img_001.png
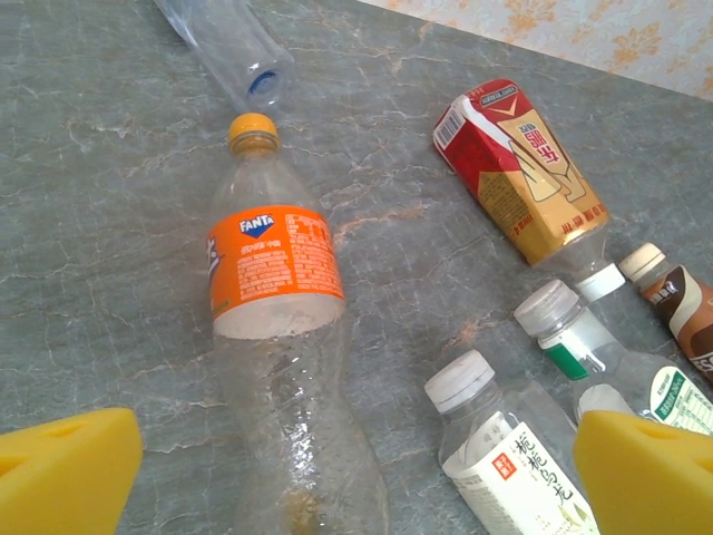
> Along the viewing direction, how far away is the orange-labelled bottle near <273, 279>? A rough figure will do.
205 millimetres
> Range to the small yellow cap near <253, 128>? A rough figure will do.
267 millimetres
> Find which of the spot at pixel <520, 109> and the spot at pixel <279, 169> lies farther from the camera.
the spot at pixel <520, 109>
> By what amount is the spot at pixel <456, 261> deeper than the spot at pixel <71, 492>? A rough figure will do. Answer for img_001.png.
258 millimetres
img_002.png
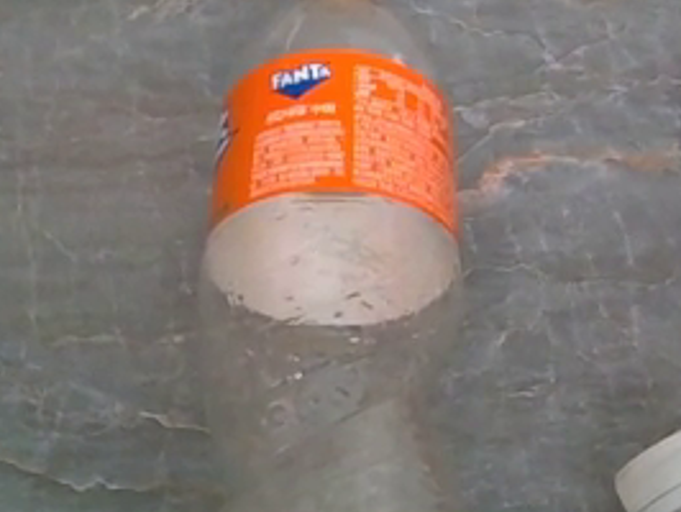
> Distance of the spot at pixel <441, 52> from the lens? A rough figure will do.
380 millimetres
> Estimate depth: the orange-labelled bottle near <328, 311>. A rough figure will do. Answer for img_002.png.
241 millimetres
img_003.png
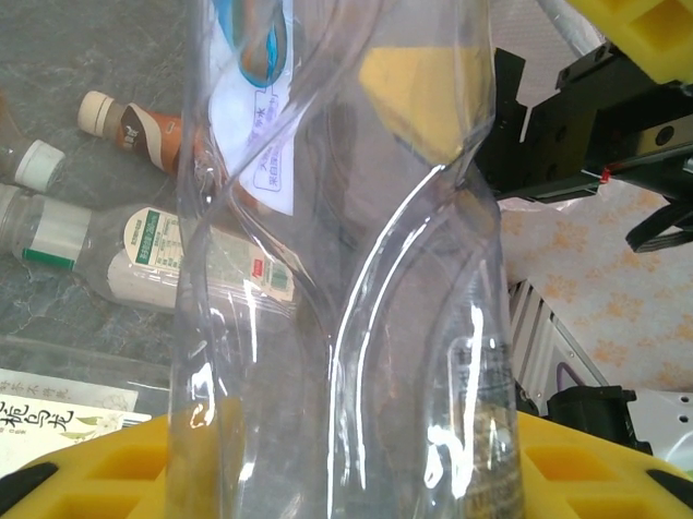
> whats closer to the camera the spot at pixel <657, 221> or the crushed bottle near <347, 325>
the crushed bottle near <347, 325>
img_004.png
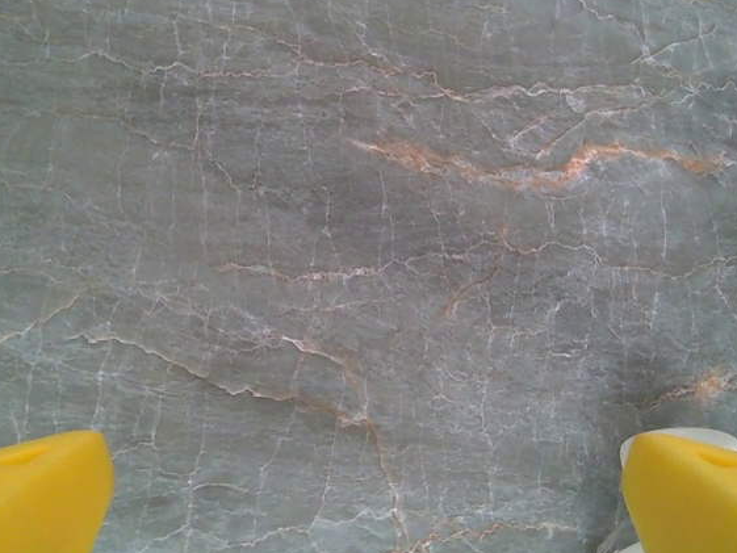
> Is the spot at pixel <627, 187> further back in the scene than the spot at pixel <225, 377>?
yes
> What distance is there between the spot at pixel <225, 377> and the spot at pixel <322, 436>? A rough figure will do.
40 millimetres
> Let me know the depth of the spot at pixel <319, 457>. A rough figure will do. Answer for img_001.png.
187 millimetres
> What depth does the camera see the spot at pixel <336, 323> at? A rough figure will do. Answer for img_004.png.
189 millimetres
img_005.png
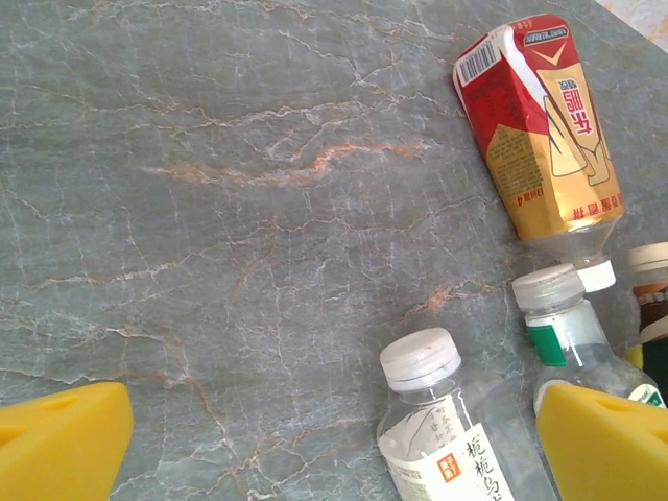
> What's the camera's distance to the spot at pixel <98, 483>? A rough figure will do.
82 millimetres
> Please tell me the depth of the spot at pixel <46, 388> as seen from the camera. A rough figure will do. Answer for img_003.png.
249 millimetres
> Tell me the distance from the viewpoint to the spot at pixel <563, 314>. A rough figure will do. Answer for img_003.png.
713 millimetres
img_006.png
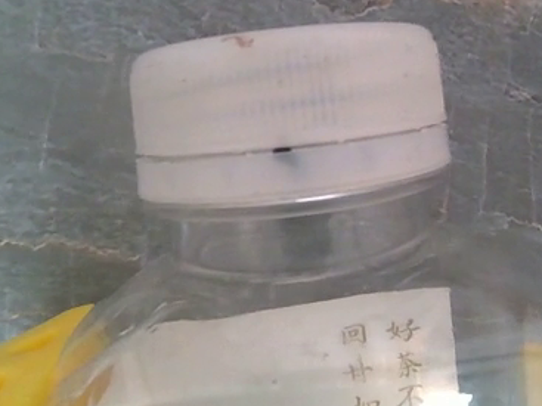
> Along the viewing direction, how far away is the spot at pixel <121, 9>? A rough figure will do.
97 millimetres
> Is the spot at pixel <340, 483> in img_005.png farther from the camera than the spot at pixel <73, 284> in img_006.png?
yes
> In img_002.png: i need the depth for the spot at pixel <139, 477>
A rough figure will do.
280 millimetres
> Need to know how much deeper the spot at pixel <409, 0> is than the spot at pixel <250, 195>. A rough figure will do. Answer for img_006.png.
28 millimetres
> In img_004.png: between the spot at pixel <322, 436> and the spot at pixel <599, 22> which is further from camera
the spot at pixel <599, 22>
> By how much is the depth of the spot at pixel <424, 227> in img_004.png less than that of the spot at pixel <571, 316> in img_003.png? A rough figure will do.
508 millimetres
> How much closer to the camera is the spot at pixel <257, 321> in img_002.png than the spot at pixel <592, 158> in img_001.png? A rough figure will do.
196 millimetres
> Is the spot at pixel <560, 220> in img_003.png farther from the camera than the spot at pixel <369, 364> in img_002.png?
yes
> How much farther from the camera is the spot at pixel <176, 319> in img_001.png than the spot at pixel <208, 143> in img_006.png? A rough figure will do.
181 millimetres
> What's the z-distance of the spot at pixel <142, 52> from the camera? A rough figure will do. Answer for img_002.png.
358 millimetres
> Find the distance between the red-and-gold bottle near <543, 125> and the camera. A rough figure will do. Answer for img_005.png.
251 millimetres
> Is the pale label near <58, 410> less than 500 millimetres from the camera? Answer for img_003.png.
yes
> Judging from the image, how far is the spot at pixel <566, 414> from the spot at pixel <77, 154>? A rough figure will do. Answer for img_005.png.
211 millimetres
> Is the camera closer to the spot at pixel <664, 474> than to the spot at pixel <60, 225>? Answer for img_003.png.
yes
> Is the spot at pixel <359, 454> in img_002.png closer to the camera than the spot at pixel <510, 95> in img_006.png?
no
